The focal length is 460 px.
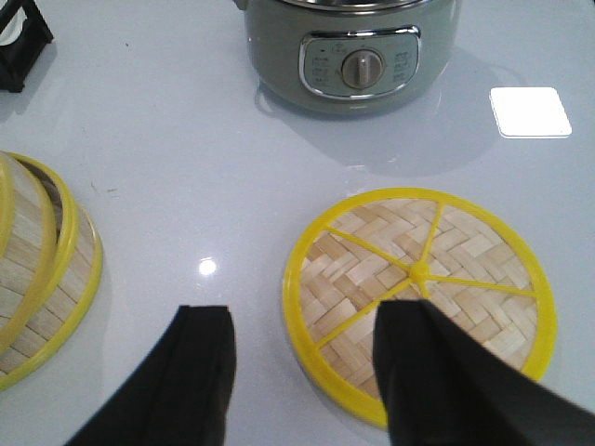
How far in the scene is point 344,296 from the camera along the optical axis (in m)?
0.371

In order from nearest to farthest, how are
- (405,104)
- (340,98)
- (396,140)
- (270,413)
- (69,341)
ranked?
(270,413)
(69,341)
(340,98)
(396,140)
(405,104)

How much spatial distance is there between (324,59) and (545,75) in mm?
300

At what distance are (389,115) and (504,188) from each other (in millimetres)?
152

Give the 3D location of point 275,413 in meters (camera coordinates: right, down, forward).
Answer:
(-0.014, 0.153, 0.351)

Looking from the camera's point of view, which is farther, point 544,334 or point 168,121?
point 168,121

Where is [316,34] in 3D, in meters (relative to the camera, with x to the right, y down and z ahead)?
(0.021, -0.169, 0.437)

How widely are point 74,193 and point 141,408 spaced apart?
1.526ft

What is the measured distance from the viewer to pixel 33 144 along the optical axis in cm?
53.4

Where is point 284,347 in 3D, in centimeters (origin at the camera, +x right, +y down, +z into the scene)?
(-0.9, 11.3, 38.0)

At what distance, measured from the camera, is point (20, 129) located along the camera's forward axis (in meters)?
0.550

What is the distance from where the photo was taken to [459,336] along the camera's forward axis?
3.40 inches

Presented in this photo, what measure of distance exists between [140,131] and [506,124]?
0.419 metres

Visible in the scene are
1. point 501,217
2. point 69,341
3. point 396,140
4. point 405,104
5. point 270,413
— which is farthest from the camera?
point 405,104

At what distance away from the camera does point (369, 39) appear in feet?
1.413

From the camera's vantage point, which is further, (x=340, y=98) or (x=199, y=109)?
(x=199, y=109)

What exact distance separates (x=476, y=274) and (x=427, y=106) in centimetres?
24.3

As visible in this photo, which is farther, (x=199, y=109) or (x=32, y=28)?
(x=32, y=28)

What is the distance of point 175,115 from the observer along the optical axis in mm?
553

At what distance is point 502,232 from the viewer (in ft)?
1.342

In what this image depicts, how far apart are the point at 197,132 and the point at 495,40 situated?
1.344 ft

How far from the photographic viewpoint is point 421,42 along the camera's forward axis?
453mm

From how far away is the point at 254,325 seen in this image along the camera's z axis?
39.3 cm
